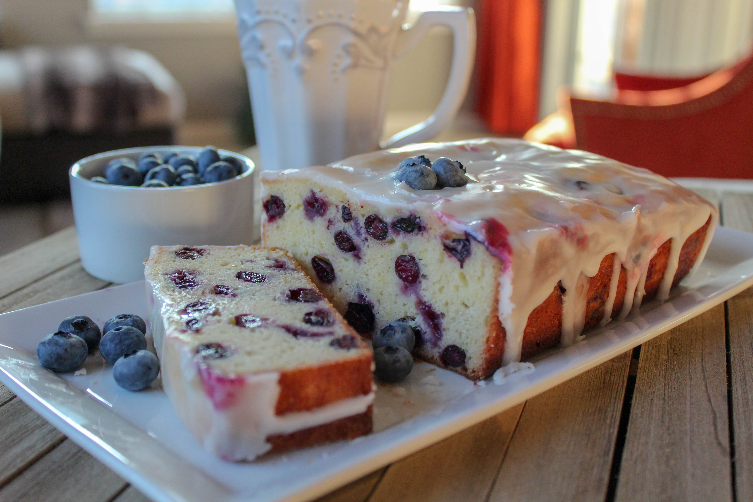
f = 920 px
Query: Could a parallel gripper set to 4 cm close around the loose blueberry on plate at pixel column 62, row 351?
Result: yep
Query: Determine whether the pitcher handle at pixel column 456, row 71 is narrower than 9 cm.
Result: yep
Query: The white ceramic bowl at pixel column 154, row 215: how wide? Round it.
Result: about 8 cm
Query: Work out how far the loose blueberry on plate at pixel column 62, row 351 is from the camera's viewpoint. Round it.
Result: about 31 cm
